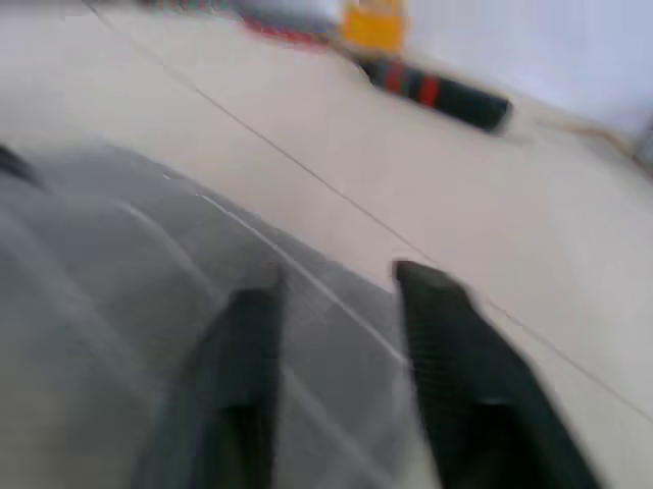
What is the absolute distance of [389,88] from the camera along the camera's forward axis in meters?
0.43

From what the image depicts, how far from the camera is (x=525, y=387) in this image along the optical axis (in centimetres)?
6.2

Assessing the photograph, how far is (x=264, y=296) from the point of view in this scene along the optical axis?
0.254 ft

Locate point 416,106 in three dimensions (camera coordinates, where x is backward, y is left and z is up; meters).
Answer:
(-0.400, -0.095, 0.136)

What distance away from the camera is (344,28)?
1.719 feet

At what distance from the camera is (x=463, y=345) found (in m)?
0.07

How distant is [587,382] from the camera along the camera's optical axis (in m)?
0.16

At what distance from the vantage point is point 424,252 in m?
0.21

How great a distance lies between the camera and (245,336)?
67 mm

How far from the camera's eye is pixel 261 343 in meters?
0.07

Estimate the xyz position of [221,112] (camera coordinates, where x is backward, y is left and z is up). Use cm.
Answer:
(-32.0, 7.9, 10.4)

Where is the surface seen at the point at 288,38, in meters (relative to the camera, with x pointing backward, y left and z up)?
(-0.545, 0.045, 0.279)
